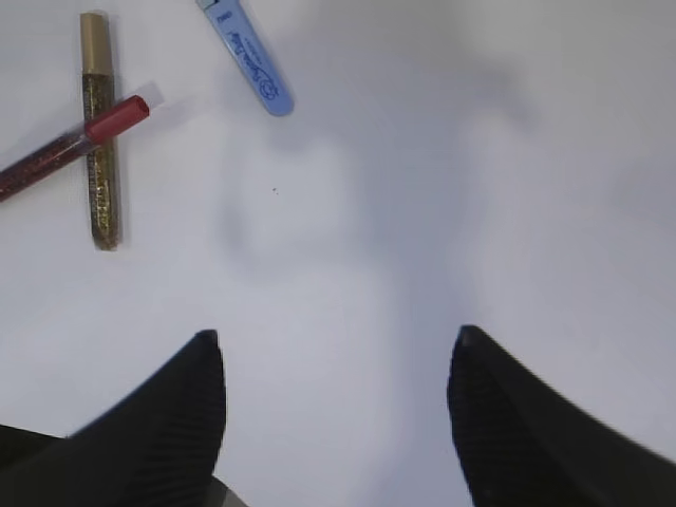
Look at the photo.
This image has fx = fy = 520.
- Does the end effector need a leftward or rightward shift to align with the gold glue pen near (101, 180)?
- Confirmed: left.
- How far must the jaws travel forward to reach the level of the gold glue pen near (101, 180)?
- 182 millimeters ahead.
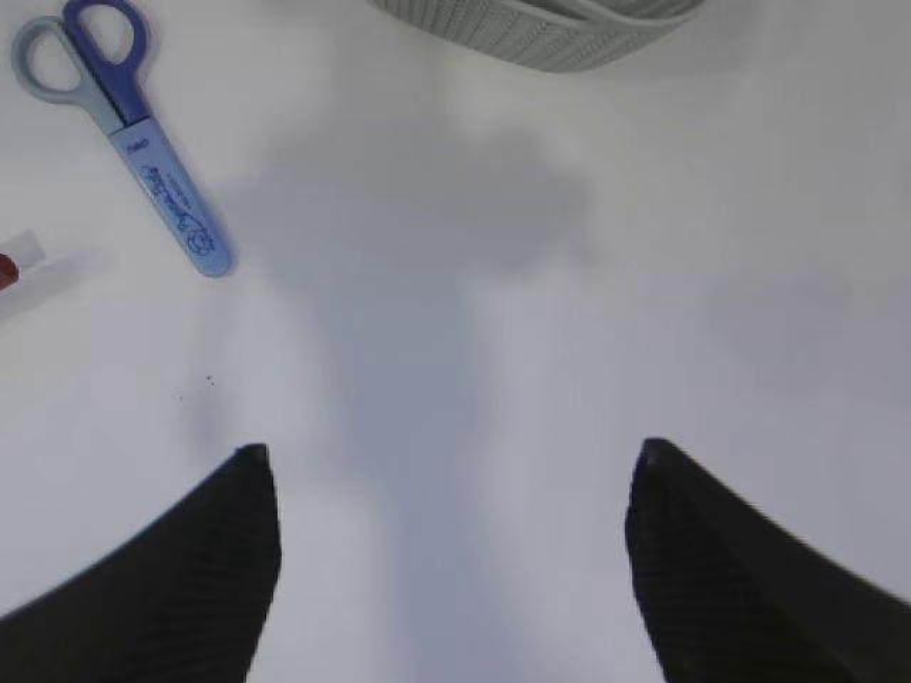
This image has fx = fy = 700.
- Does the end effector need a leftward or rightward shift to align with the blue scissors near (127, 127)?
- Confirmed: left.
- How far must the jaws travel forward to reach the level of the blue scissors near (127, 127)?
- 194 millimeters ahead.
